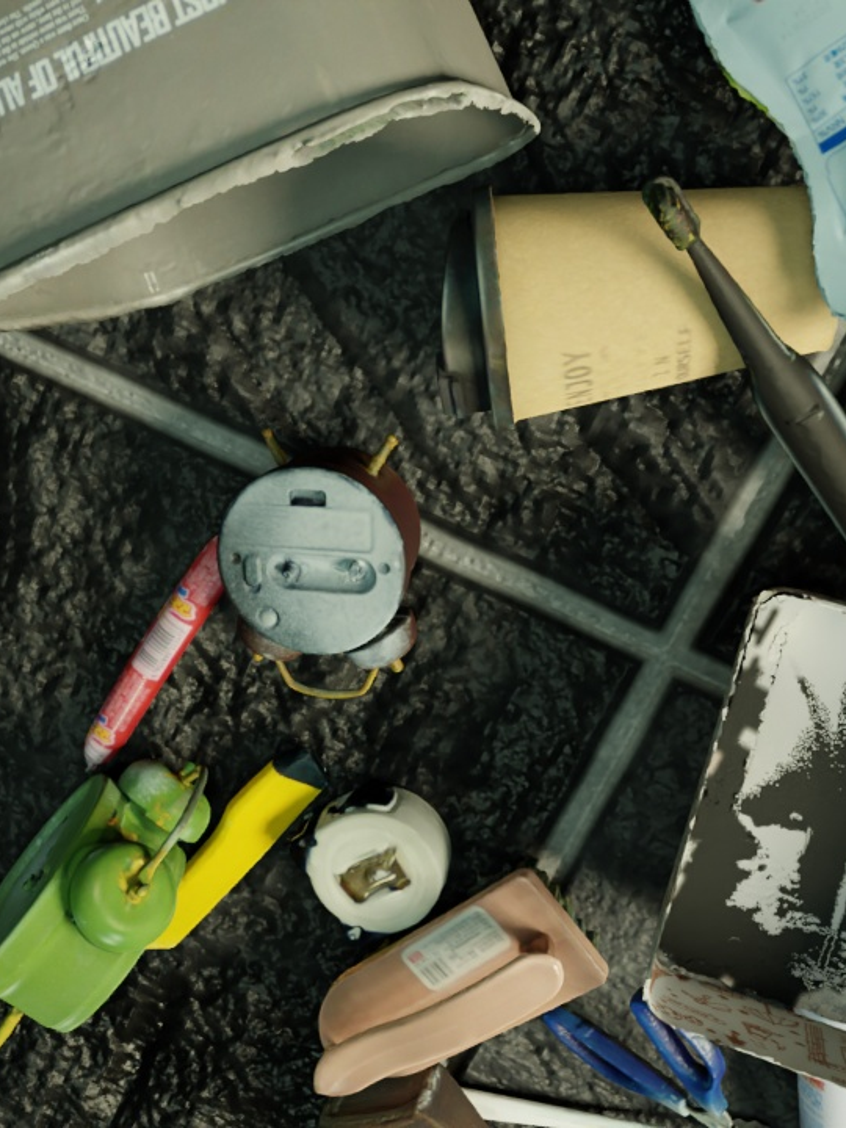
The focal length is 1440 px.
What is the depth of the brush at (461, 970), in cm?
66.2
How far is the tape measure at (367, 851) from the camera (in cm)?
67.1
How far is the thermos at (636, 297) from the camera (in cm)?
53.9
